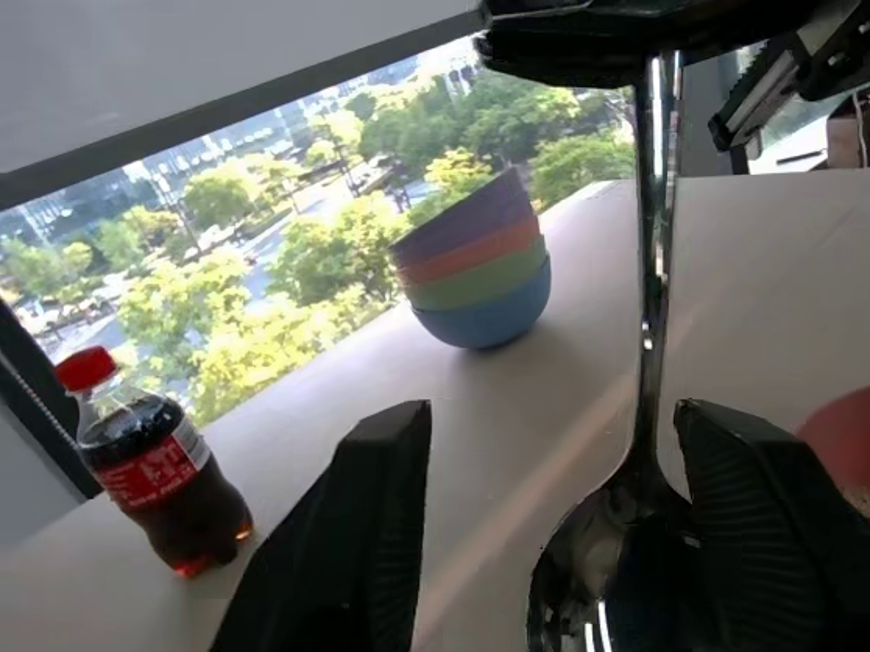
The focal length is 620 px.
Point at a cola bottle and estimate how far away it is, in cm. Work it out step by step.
Location: (141, 445)
Edges: (77, 353), (222, 564)
Span in the image = √((222 - 77)² + (564 - 353)²) = 256 px
Physical span ≈ 14.8 cm
Distance = focal length · physical span / span in the image = 620 · 14.8 / 256 = 35.8 cm
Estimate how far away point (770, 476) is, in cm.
7.2
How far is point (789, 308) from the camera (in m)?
0.422
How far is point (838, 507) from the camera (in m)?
0.067
